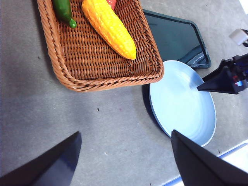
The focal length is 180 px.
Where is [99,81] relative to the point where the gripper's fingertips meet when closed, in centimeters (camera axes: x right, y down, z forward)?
(-4.0, -4.7, 12.4)

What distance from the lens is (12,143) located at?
0.23 meters

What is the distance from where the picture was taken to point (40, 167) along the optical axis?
0.256 ft

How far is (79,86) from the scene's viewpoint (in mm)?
228

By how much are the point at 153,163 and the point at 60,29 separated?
0.29 meters

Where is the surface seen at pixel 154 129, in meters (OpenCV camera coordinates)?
(0.055, 0.073, 0.351)

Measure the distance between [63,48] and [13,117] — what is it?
12.8 cm

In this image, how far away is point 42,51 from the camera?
0.28 m

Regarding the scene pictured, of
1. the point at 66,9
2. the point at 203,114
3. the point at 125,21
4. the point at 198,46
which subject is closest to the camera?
the point at 66,9

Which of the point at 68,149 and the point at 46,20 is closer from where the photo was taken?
the point at 68,149

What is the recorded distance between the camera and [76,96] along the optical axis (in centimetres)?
28.8

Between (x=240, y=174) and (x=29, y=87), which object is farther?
(x=29, y=87)

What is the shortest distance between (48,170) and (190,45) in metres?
0.53

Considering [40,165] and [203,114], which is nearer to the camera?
[40,165]

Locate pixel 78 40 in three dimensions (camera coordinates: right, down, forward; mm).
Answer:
(-85, -94, 313)

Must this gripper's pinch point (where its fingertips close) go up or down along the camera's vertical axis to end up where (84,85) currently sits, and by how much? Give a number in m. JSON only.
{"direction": "up", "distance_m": 0.039}

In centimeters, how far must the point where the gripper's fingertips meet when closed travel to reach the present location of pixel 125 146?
19.2

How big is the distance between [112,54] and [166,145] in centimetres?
21.0

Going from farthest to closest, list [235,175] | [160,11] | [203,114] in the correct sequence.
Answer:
[160,11]
[203,114]
[235,175]

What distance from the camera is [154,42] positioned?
343 mm

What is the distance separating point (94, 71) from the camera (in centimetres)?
30.9

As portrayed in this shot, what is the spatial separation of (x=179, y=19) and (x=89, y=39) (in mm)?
330

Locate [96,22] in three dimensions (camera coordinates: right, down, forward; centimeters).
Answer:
(-5.3, -12.5, 31.2)

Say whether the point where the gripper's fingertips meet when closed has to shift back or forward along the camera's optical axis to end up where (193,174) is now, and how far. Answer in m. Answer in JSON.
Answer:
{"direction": "back", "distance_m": 0.033}

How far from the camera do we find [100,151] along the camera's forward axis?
0.28 meters

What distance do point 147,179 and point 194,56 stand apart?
0.37 metres

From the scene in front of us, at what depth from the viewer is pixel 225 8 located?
0.80 m
